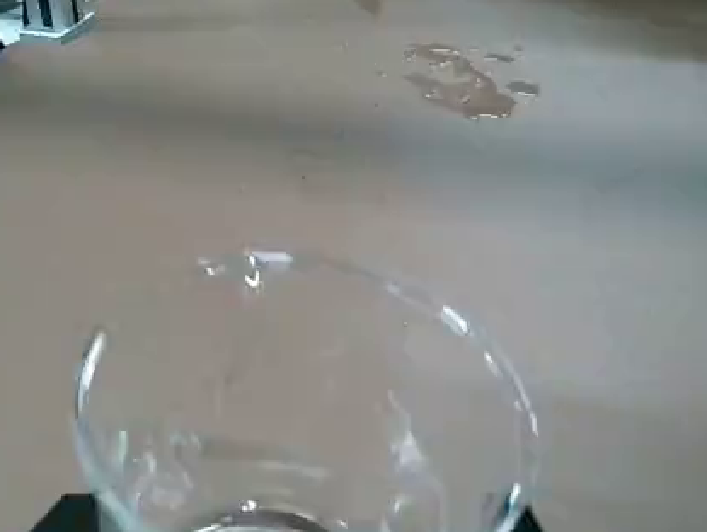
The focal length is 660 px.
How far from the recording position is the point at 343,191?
0.441 metres

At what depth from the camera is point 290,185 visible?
1.452ft

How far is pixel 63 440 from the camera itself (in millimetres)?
260

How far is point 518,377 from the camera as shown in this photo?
12.37 inches

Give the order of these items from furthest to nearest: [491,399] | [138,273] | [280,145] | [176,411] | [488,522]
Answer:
[280,145] → [138,273] → [491,399] → [488,522] → [176,411]

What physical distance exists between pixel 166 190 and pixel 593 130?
357mm

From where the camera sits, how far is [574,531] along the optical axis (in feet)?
0.817

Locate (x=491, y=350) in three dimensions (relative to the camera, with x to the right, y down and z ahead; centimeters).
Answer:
(6.6, 4.1, 32.0)

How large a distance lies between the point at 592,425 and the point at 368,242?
16.4cm

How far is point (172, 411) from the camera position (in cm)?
19.2

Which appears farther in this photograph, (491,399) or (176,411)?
(491,399)

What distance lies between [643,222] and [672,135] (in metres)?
0.169

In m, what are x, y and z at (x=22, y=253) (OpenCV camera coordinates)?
(-0.181, -0.007, 0.356)

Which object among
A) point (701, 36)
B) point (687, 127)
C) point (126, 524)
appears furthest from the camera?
point (701, 36)

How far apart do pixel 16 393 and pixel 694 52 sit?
79.3cm

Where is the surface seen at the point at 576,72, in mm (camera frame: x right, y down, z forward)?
(225, -195, 680)

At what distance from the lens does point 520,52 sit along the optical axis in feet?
2.346

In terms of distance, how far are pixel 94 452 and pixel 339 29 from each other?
63.0cm

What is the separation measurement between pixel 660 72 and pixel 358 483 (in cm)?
64.2

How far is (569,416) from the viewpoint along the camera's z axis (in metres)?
0.297

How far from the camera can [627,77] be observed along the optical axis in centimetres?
68.0

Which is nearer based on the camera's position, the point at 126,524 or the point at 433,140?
the point at 126,524

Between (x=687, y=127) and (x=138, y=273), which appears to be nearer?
(x=138, y=273)
